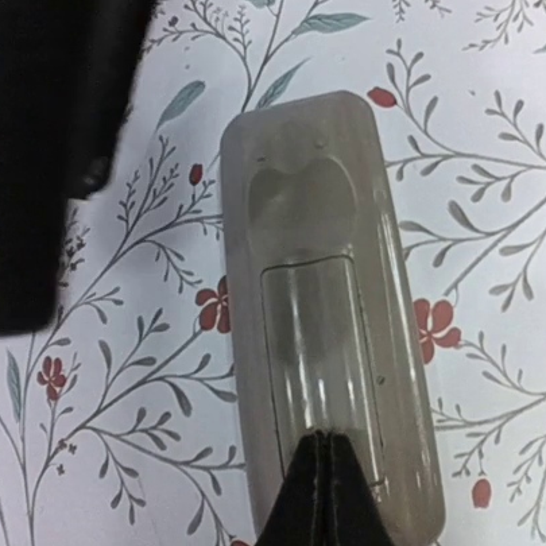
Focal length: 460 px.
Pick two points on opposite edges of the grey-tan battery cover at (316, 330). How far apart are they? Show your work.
Actual size ≈ 4.6 cm
Endpoints: (234, 343), (413, 315)
Size in the image = √((413 − 234)² + (343 − 315)²) = 181 px
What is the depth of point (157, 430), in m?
0.128
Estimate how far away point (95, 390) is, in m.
0.136
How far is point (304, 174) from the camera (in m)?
0.123
